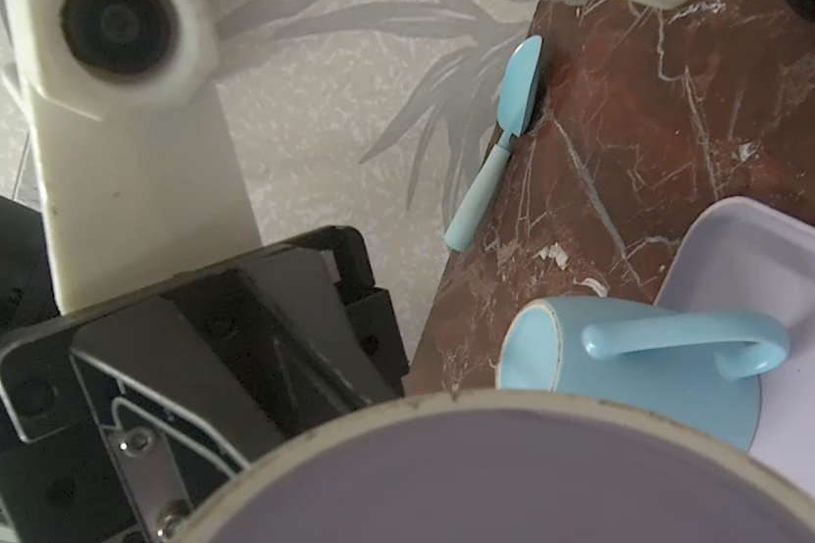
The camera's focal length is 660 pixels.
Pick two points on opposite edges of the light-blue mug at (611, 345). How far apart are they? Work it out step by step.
True span ≈ 11.8 cm
Edges: (514, 321), (758, 383)
Span in pixels = sqrt((758 - 514)^2 + (383 - 321)^2) = 252 px
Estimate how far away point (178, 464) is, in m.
0.148
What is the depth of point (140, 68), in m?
0.136
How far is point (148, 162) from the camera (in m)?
0.157
